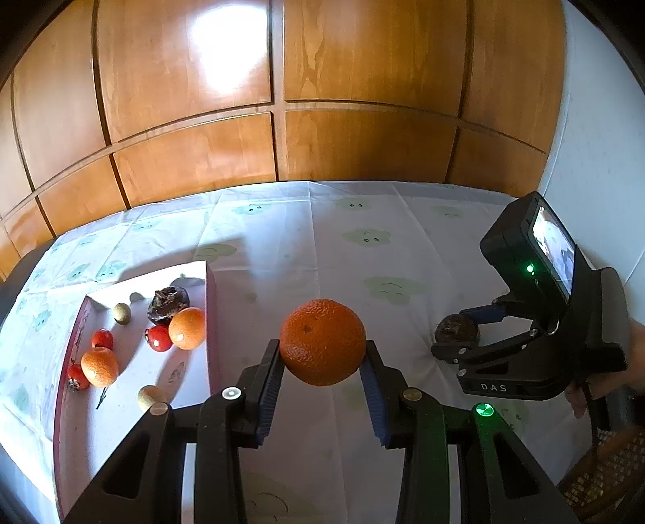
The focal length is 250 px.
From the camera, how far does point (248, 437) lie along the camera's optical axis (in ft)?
0.206

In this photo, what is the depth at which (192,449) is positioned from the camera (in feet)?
0.462

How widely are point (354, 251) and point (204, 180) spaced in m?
0.355

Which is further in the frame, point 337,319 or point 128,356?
point 128,356

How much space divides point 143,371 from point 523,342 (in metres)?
0.312

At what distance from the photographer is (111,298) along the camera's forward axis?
22.1cm

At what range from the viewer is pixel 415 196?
1.415 ft

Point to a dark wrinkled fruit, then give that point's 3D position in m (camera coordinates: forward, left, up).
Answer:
(168, 304), at (0.203, 0.144, -0.023)

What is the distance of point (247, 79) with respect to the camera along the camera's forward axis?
31.3 centimetres

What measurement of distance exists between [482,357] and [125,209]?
0.695 metres

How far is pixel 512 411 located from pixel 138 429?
269 mm

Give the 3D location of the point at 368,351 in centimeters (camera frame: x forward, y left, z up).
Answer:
(10.6, -2.1, -3.1)

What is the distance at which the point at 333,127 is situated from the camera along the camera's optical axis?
1.325 ft

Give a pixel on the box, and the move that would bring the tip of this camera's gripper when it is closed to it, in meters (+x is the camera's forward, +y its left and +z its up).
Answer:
[213, 343], offset (0.063, 0.092, -0.018)

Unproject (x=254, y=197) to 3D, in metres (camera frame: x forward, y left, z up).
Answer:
(0.408, 0.117, 0.147)

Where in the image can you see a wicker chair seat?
(605, 476)

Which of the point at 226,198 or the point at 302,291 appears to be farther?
the point at 226,198

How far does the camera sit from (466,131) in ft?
1.336

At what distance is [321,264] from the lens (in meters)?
0.290

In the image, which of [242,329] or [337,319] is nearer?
[337,319]
